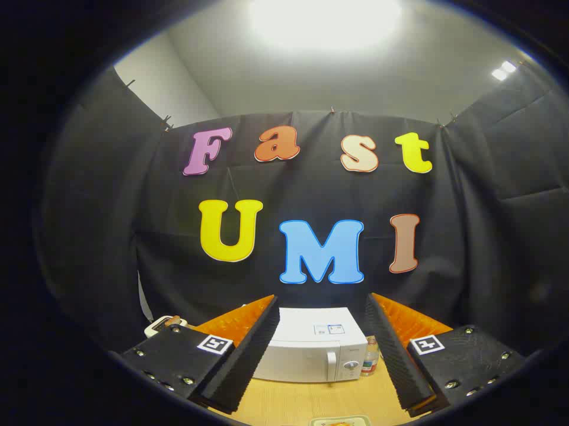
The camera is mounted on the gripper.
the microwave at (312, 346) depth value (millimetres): 374
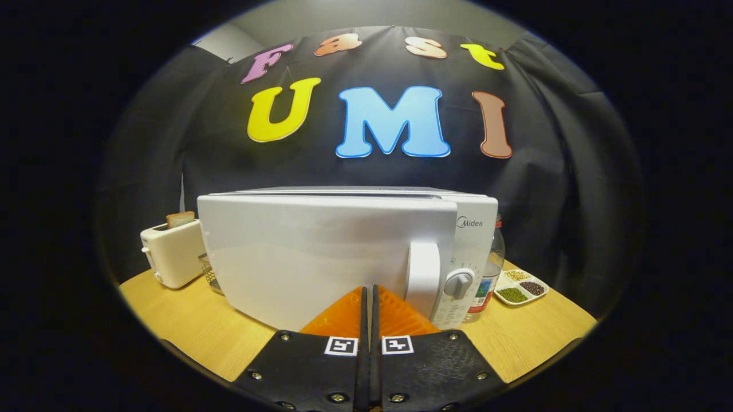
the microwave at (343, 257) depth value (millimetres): 136
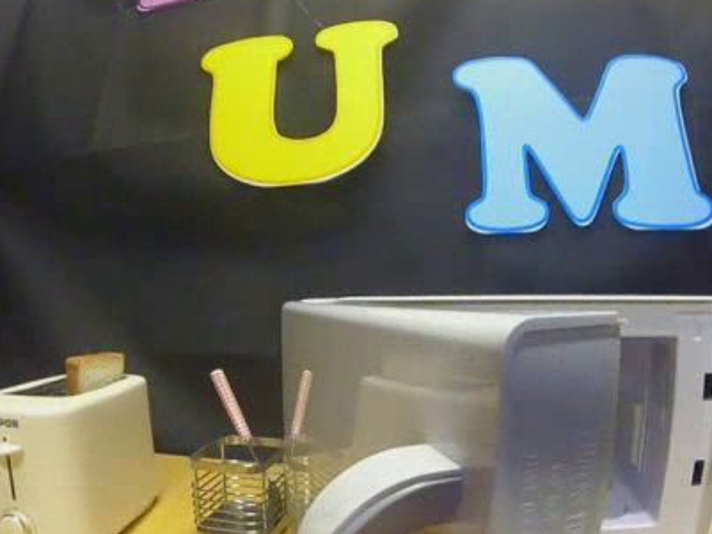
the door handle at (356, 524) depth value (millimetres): 105
